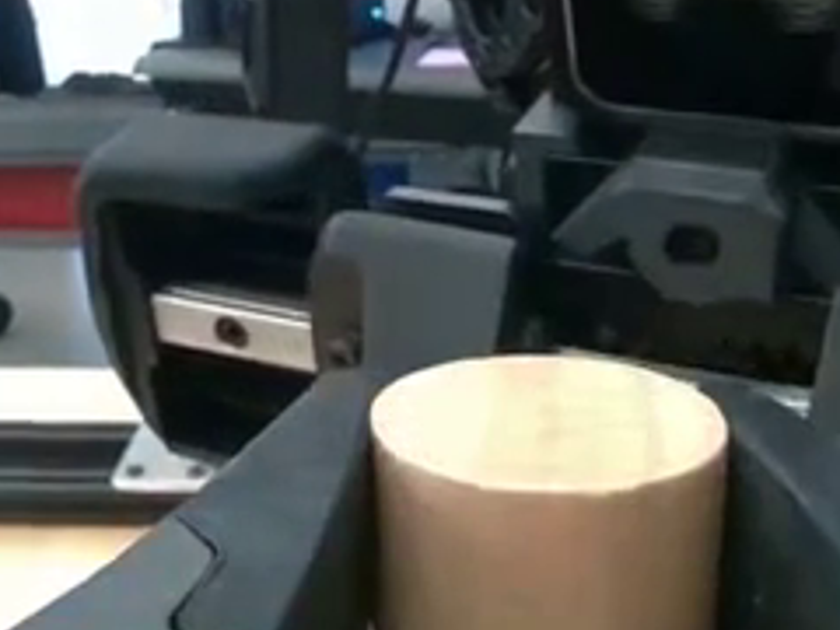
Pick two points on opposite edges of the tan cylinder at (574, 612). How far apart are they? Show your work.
Actual size ≈ 2.6 cm
Edge pixels: (379, 612), (712, 612)
Size in pixels = 712 - 379 = 333 px
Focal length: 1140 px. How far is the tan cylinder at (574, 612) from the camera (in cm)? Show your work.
Distance from the camera = focal length · actual size / size in pixels = 1140 · 2.6 / 333 = 8.9 cm
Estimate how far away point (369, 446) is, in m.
0.091
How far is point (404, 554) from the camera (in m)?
0.088
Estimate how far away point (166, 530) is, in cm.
7.5
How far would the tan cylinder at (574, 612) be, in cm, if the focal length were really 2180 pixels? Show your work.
Distance from the camera = focal length · actual size / size in pixels = 2180 · 2.6 / 333 = 17.0 cm
